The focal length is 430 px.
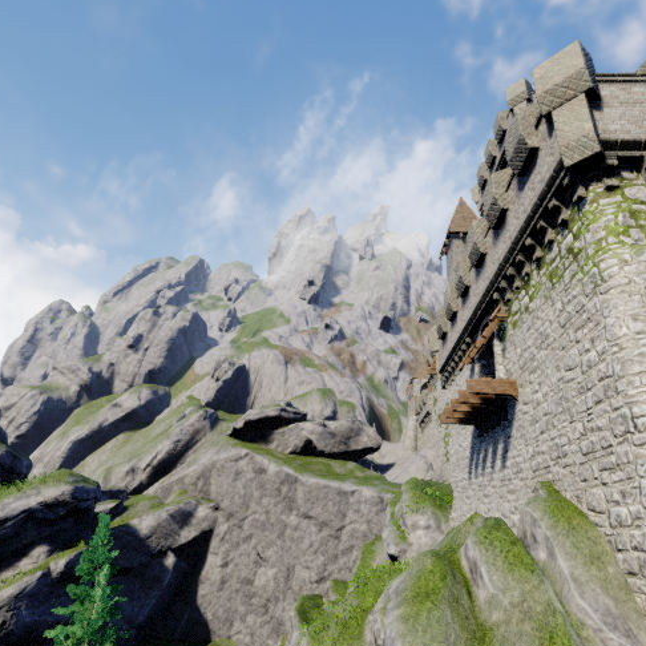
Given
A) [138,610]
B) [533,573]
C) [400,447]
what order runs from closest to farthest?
[533,573] < [138,610] < [400,447]

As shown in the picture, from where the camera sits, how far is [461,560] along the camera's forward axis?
34.3ft

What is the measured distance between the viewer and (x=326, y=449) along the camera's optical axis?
171 feet

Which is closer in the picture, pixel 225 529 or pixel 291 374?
pixel 225 529

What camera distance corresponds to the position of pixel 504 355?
689 inches

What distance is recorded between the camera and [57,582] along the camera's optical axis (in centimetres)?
3261

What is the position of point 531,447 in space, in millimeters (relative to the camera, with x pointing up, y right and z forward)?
(-4207, 7047, 14426)

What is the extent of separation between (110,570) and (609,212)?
36.6 m

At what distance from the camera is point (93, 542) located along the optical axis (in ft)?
100

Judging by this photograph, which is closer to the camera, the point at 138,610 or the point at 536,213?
the point at 536,213

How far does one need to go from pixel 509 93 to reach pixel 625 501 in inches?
1142

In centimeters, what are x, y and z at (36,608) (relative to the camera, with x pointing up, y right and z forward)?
(-2069, -2078, 3154)

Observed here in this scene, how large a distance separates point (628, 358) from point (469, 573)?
610 cm

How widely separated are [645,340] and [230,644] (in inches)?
1800

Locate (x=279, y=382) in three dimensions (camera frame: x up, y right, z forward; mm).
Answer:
(-10756, -7831, 77709)

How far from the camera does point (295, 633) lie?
32.1 m

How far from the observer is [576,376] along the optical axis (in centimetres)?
1154

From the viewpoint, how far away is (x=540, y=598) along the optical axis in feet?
26.9

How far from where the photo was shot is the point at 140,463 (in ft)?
178

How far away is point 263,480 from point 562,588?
39.7m

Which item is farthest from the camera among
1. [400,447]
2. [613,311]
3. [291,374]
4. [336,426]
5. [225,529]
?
[291,374]

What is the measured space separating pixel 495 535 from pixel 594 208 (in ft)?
28.5
